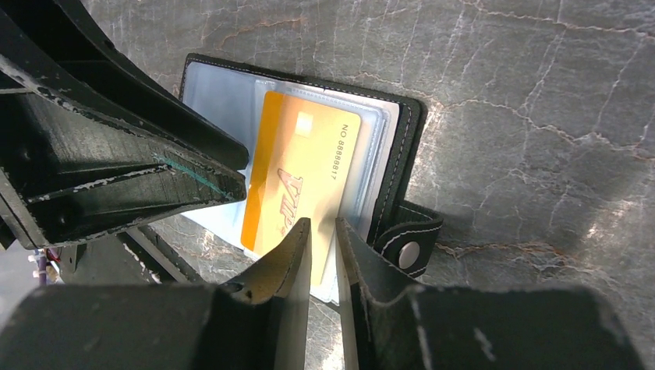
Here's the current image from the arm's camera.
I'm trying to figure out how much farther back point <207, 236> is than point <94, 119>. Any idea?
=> Depth difference is 103 mm.
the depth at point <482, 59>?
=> 120 mm or so.
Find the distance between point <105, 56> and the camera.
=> 145 mm or so.
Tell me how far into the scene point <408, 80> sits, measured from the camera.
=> The camera is 136 mm from point <408, 80>.
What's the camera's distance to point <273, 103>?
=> It's 167 mm away.
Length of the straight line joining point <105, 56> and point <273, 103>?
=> That's roughly 74 mm.
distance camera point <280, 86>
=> It's 164 mm away.
